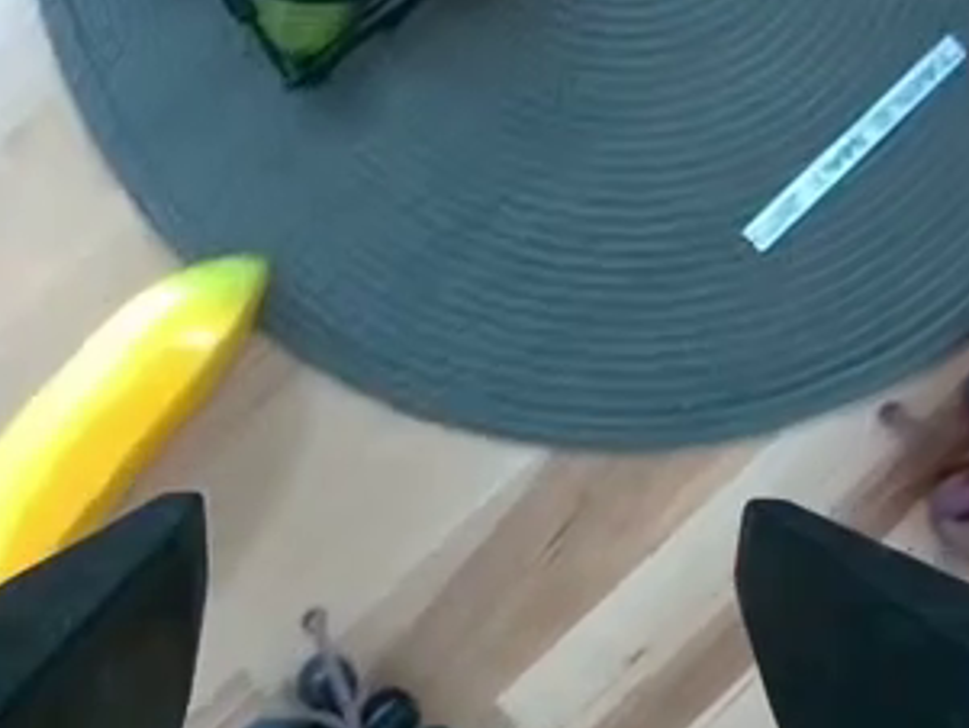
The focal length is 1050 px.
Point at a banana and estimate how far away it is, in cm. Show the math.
Location: (82, 439)
Edges: (24, 411), (120, 491)
Size in the image = sqrt((120 - 24)^2 + (491 - 411)^2) = 125 px
Physical size: about 3.3 cm
Depth = focal length * physical size / size in the image = 1050 * 3.3 / 125 = 27.7 cm
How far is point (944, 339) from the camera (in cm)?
31.8
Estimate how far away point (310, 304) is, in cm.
30.9
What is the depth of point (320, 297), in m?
0.31
